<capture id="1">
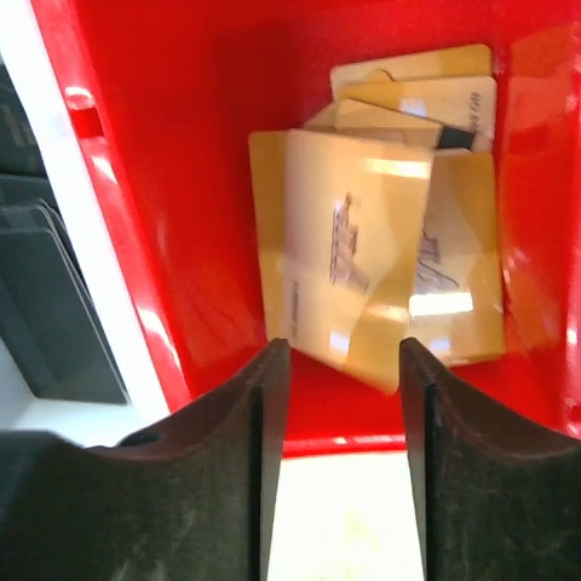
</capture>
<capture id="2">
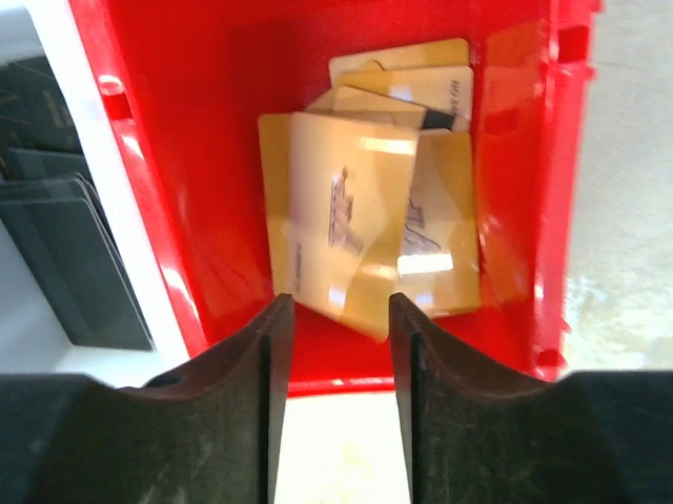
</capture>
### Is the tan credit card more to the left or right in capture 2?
right

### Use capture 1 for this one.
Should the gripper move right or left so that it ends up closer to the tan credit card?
right

